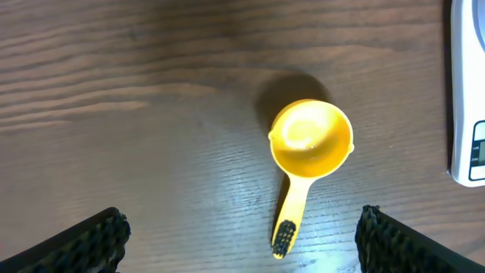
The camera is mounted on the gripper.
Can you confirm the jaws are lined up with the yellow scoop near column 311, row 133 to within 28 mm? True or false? False.
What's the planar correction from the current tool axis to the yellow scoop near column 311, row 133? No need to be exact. 60 mm to the right and 23 mm down.
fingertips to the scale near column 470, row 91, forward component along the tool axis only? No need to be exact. 125 mm.
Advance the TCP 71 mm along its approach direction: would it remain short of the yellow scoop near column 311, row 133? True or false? True.
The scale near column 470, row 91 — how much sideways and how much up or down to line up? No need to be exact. 185 mm to the right and 18 mm up.
